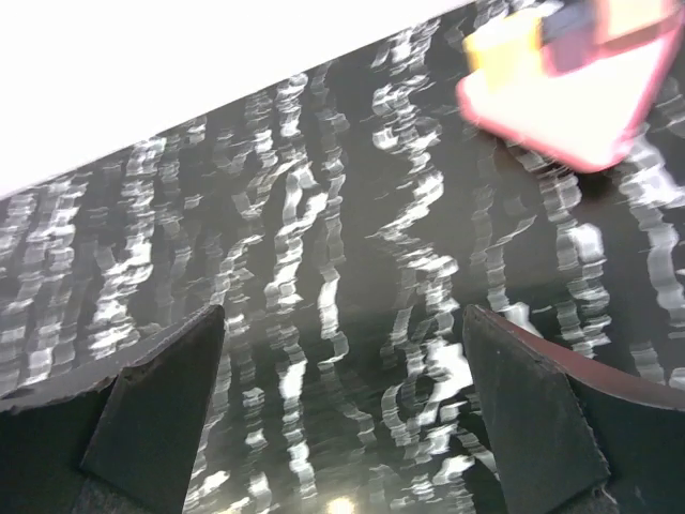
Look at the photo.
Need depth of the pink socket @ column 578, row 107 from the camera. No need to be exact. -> about 11in
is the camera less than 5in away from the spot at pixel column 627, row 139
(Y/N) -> N
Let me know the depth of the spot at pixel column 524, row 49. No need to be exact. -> about 12in
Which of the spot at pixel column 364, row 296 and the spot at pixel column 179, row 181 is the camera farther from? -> the spot at pixel column 179, row 181
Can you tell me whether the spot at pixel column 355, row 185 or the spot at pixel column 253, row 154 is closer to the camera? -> the spot at pixel column 355, row 185
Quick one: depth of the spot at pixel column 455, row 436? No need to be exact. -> about 11in
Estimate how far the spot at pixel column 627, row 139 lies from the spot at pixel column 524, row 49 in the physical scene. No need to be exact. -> about 4in
